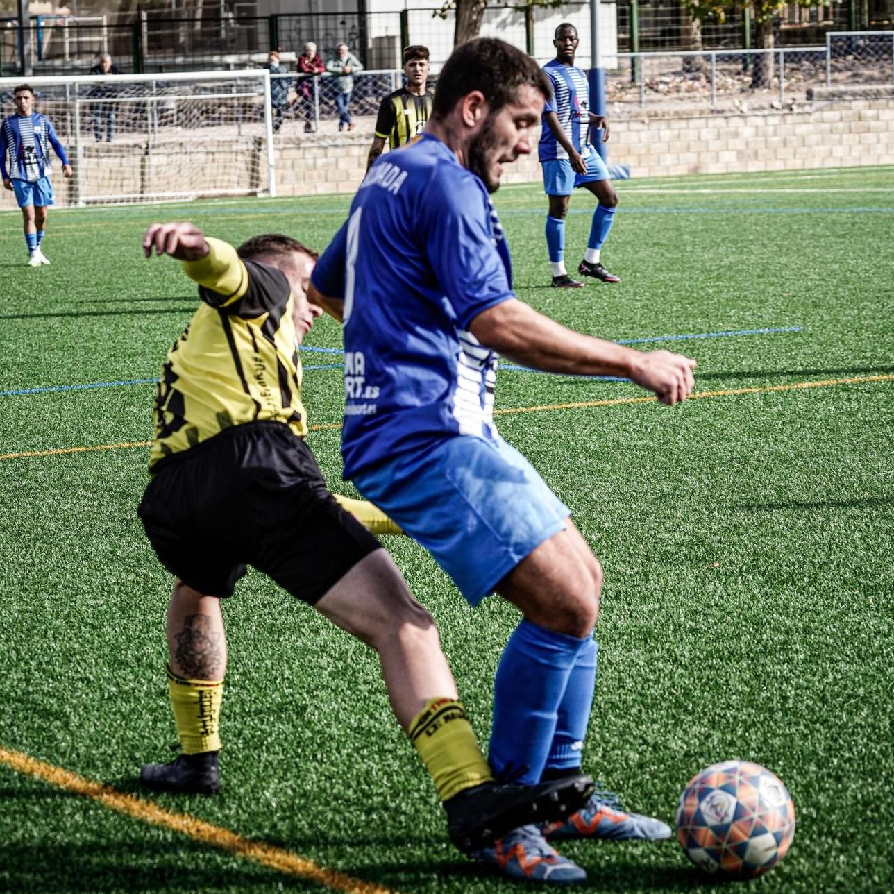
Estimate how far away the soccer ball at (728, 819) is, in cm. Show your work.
Opposite edges: (675, 822), (795, 822)
Actual size ≈ 26.0 cm
Size in pixels = 795 - 675 = 120 px
Focal length ≈ 1630 px
Distance = focal length × actual size / size in pixels = 1630 × 26.0 / 120 = 353.2 cm
